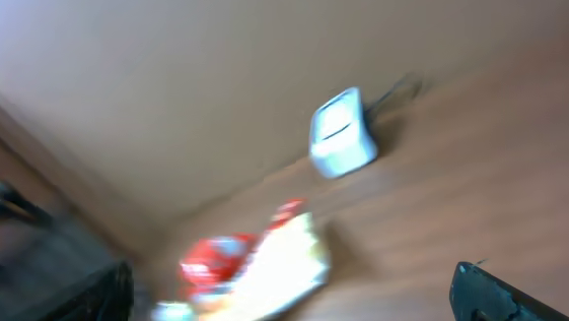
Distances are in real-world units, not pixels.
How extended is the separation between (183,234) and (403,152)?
27.93 inches

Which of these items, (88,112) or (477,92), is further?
(88,112)

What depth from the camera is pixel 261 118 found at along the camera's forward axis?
0.726 metres

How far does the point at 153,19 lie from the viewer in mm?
660

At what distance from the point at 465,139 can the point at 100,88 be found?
809 mm

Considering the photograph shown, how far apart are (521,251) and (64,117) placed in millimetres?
1062

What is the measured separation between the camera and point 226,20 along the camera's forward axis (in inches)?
24.27

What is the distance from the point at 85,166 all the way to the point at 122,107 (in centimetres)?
32.4

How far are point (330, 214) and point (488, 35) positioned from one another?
0.372m

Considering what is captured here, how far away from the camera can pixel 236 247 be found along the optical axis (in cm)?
56.3

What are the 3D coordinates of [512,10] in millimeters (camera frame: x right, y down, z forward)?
(338, -221, 469)

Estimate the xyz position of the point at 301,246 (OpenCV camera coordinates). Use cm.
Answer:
(2.1, 10.2, 39.3)

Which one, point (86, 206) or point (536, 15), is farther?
point (86, 206)

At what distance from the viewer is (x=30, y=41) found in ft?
2.597

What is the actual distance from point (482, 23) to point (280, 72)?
35.0cm

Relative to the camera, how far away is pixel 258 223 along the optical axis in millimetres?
649

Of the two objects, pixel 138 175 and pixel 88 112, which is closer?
pixel 88 112

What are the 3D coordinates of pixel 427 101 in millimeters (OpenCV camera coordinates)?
(240, -99, 542)

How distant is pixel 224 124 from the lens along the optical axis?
30.20 inches

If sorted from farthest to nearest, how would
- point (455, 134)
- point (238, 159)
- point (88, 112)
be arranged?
point (88, 112), point (238, 159), point (455, 134)

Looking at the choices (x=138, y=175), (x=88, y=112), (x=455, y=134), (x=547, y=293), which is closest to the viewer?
(x=547, y=293)

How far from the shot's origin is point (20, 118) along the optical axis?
3.226 feet

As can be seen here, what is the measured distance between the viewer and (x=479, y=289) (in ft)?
0.262
